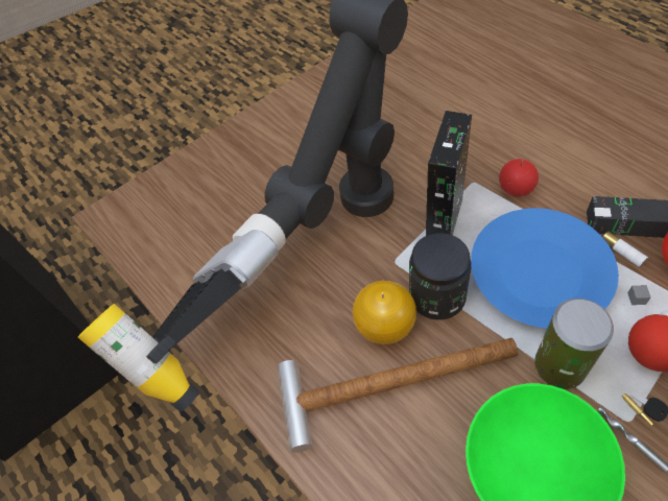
* **sensor-to-bottle located at (133,358) distance (millimeters):** 597
* **the box located at (447,172) observed depth (millimeters):** 688
* **farther target (the point at (642,236), the point at (423,421)):** point at (642,236)
* **direct distance the hammer located at (374,384)–the bottle located at (133,358) (millimeters):** 281
* **the point at (353,199) vs the hammer located at (374,384) nearer camera:** hammer located at (374,384)
* **the point at (518,492) z distance from camera (millimeters):** 616
